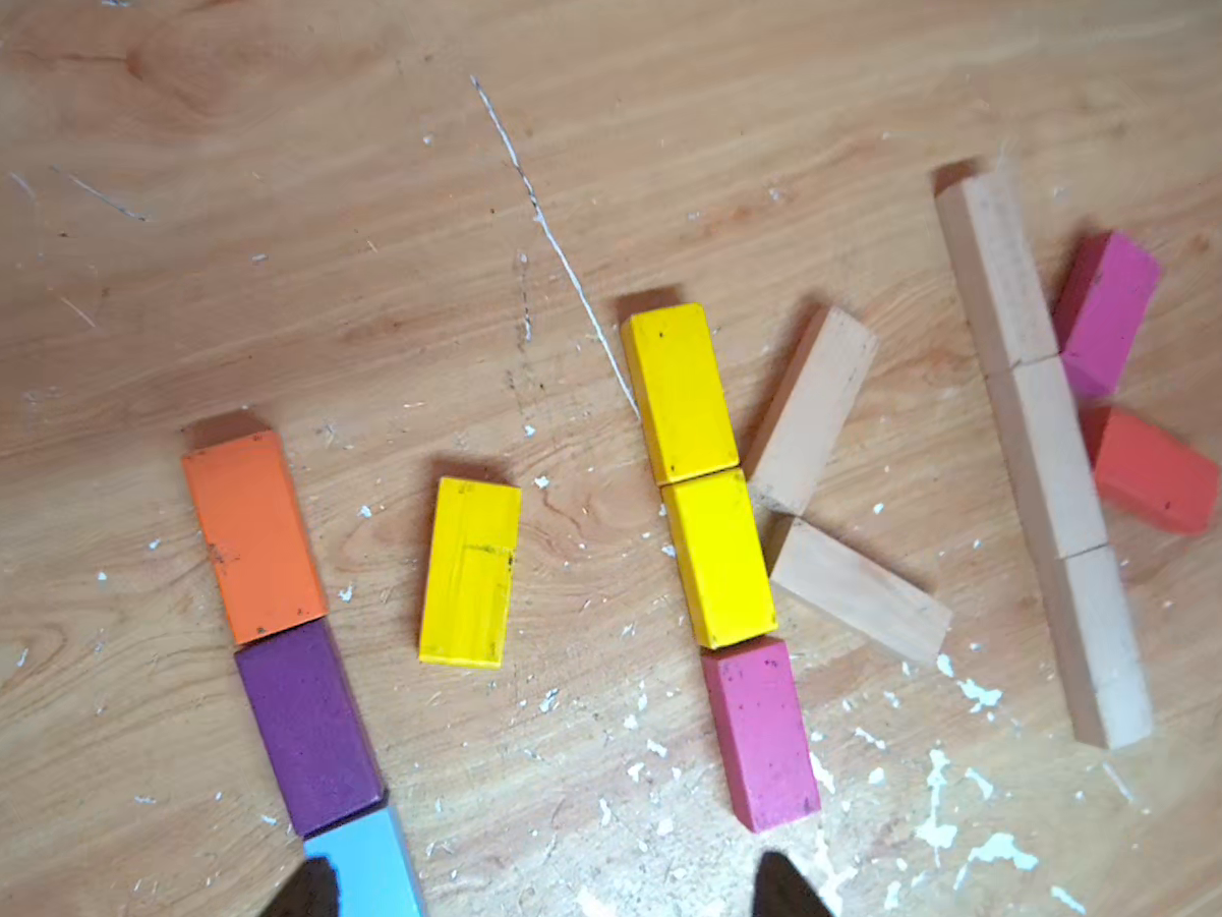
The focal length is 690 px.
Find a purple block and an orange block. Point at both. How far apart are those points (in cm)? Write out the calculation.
Purple block: at (299, 697), depth ≈ 22.2 cm
Orange block: at (238, 473), depth ≈ 22.2 cm
Difference across the image ≈ 7.1 cm
Depth difference = 22.2 − 22.2 = 0.0 cm
Distance = √(difference across the image² + depth difference²) = √(7.1² + 0.0²) = 7.1 cm
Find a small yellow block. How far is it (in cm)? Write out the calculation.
Location: (475, 528)
Opposite edges: (429, 569), (510, 579)
Size in pixels = √((510 − 429)² + (579 − 569)²) = 82 px
True size ≈ 2.8 cm
Distance from the camera = focal length × true size / size in pixels = 690 × 2.8 / 82 = 23.6 cm
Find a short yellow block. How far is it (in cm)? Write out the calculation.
Location: (665, 337)
Opposite edges: (660, 310), (698, 475)
Size in pixels = √((698 − 660)² + (475 − 310)²) = 169 px
True size ≈ 5.9 cm
Distance from the camera = focal length × true size / size in pixels = 690 × 5.9 / 169 = 24.1 cm
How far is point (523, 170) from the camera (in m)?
0.259
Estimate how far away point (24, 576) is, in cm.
22.1
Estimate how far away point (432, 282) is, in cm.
25.1
